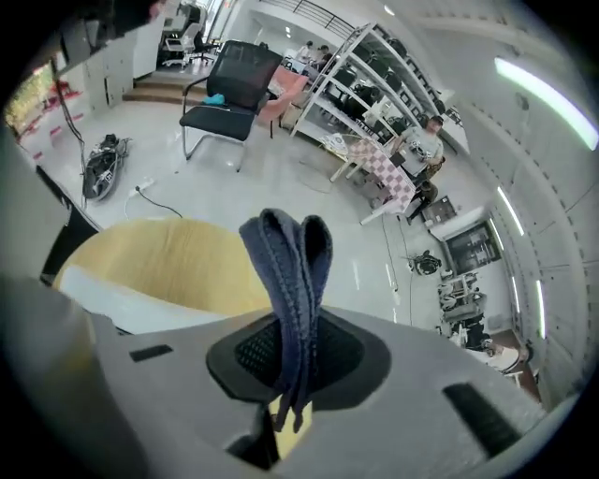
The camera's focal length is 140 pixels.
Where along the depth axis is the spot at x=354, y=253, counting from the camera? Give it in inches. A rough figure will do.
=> About 60 in.
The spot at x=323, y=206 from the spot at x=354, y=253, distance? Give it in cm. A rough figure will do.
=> About 63 cm.
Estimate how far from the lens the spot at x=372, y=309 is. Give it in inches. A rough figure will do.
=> About 52 in.
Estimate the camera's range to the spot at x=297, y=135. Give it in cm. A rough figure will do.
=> About 199 cm.
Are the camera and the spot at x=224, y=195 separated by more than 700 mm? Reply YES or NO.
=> YES.
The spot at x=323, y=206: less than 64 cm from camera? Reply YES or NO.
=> NO.
